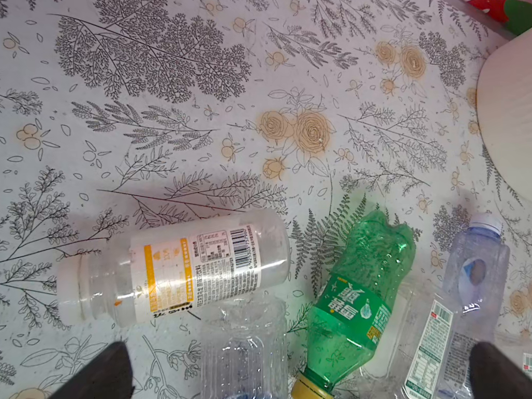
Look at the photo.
To bring the green bottle located at x=350, y=311 to the middle of the view, should the image content be dragged left or right? Answer in JSON.
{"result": "left"}
The green bottle located at x=350, y=311 sits toward which compass direction, east or west, if this photo was taken with the camera level and looking north? Answer in JSON.
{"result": "east"}
